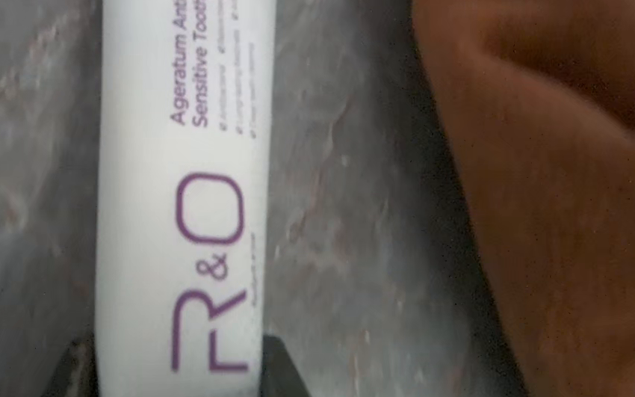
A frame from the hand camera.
> Now find how far the point at 361,264 is from the toothpaste tube at 187,48. (in m) A rough figure will do. Tell me briefly.
Around 0.07 meters, point to point.
> Can you measure the point at 17,6 to the point at 330,207? (in m) A rough figure will do. Tell me briefly.
Straight line: 0.09 meters.
> I need to know if the toothpaste tube at 187,48 is closer than 0.15 meters to the camera.
yes
> is the camera less than 0.059 meters away from the point at 553,182
no
> Determine whether the point at 330,207 or the point at 105,345 is closer to the camera. Tell me briefly.
Should be the point at 105,345.
> If I'm looking through this camera, how far away is the point at 110,108? (in m) A rough figure will do. Answer in a sentence.
The depth is 0.10 meters.
> What's the z-distance of the point at 17,6 from the camera? (in m) A rough figure will do. Tell me briefly.
Close to 0.09 meters.
